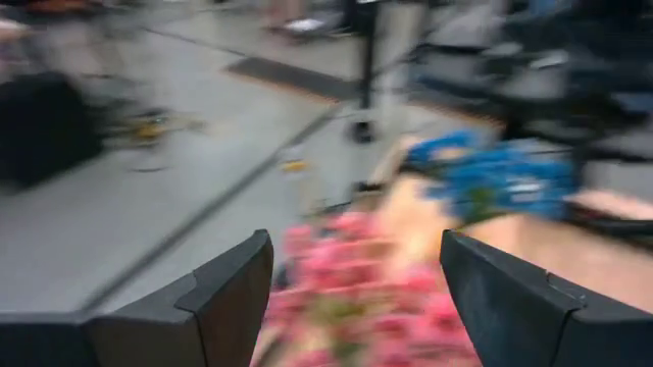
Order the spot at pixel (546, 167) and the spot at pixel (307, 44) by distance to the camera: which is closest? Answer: The closer one is the spot at pixel (546, 167).
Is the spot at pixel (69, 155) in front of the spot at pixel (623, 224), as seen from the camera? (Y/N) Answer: N.
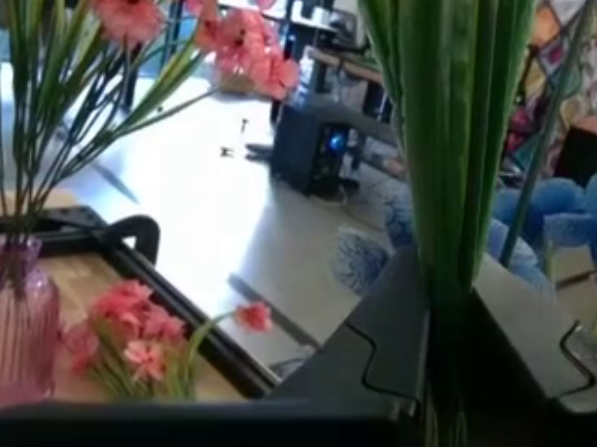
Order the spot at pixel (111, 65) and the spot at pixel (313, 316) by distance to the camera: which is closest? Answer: The closer one is the spot at pixel (111, 65).
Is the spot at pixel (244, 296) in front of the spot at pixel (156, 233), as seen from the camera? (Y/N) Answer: N.
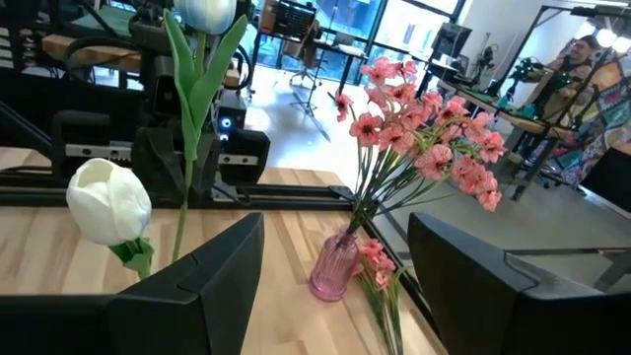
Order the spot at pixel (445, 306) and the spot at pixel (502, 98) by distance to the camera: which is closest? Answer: The closer one is the spot at pixel (445, 306).
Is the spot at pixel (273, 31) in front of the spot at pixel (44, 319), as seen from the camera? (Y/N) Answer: N.
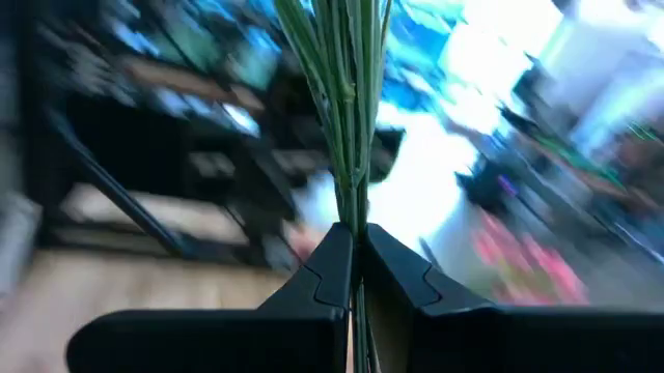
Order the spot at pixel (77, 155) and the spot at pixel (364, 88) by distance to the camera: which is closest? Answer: The closer one is the spot at pixel (364, 88).
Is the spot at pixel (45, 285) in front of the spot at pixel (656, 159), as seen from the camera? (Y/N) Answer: Y.
